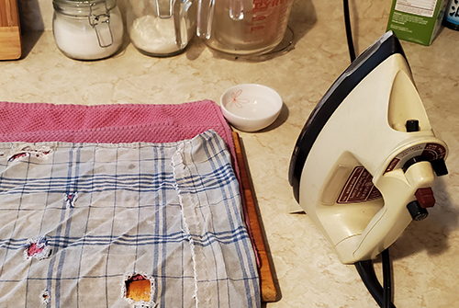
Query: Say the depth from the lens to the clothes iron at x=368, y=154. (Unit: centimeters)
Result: It's about 73.6 centimeters away.
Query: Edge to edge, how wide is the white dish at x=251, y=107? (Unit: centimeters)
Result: Looks like 8.8 centimeters.
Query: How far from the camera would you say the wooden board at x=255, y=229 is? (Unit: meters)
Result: Its depth is about 0.849 meters.
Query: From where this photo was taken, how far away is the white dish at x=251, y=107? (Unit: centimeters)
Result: The camera is 104.2 centimeters from the white dish at x=251, y=107.
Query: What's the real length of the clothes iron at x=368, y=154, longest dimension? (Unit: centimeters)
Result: It's 24.6 centimeters long.
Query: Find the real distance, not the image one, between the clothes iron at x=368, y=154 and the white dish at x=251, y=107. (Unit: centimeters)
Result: approx 33.3 centimeters
